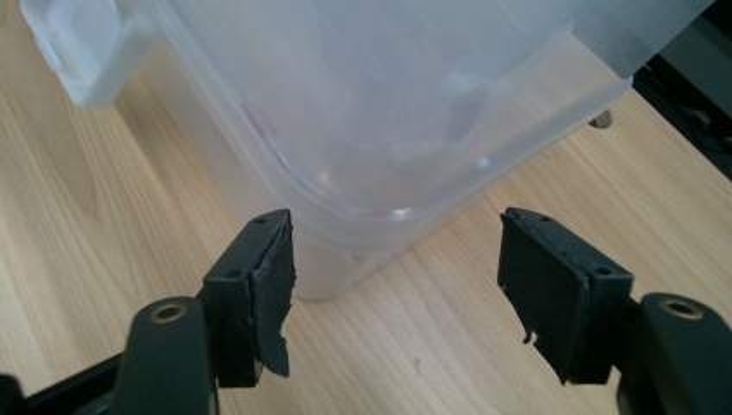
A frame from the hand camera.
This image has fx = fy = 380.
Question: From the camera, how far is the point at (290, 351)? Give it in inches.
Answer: 7.3

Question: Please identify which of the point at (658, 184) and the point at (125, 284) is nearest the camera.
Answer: point at (125, 284)

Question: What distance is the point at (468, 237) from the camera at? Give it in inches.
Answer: 9.7

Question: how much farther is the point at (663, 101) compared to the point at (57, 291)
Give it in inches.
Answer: 58.6

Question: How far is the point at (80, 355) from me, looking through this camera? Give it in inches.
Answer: 6.4

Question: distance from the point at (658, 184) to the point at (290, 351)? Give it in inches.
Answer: 13.5

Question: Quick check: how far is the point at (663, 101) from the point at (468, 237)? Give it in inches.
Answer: 77.1

